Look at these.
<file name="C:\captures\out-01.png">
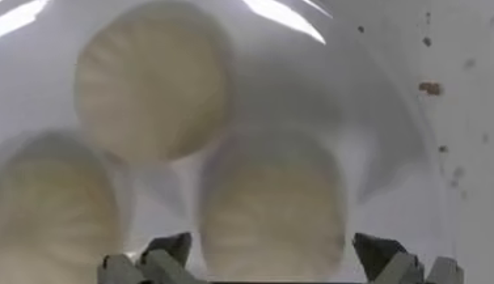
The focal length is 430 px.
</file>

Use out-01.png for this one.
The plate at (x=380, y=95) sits 25 cm from the camera.
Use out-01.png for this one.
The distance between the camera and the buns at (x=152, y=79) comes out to 24 cm.
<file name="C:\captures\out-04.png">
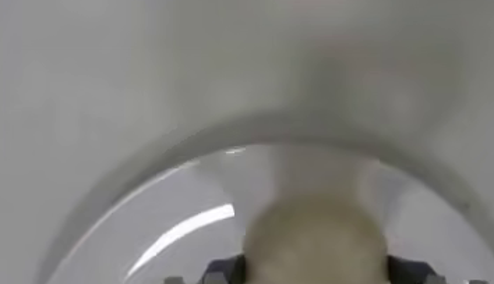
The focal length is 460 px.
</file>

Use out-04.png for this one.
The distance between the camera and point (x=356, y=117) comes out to 32 cm.
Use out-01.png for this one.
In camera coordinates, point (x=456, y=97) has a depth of 26 cm.
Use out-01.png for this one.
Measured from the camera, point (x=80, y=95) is 24 cm away.
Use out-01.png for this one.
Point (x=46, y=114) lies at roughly 24 cm from the camera.
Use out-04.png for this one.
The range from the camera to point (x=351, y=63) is 33 cm.
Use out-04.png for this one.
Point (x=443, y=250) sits 30 cm from the camera.
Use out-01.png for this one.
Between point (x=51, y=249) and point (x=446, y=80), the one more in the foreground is point (x=51, y=249).
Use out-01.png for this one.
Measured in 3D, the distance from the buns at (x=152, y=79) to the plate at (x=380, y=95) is 13 cm.
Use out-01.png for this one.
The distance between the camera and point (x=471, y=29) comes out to 27 cm.
